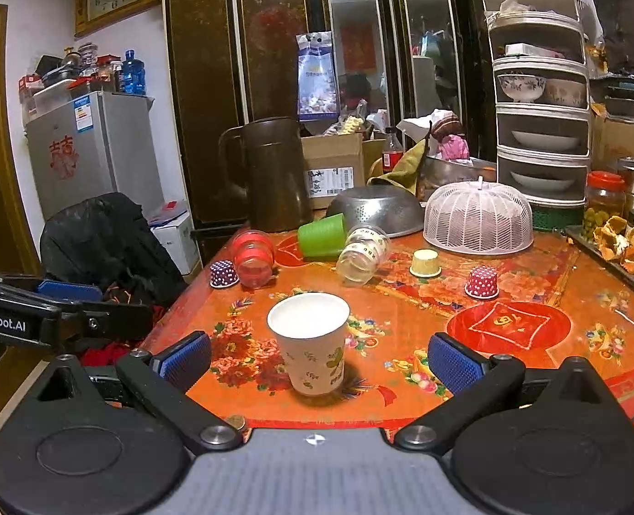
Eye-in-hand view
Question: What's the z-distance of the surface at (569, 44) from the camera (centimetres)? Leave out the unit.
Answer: 44.2

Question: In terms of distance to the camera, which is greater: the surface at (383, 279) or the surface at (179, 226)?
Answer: surface at (179, 226)

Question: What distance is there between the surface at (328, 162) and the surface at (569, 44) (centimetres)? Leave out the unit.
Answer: 66.2

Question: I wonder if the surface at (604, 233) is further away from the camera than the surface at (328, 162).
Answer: no

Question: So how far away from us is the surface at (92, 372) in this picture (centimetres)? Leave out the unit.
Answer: 7.9

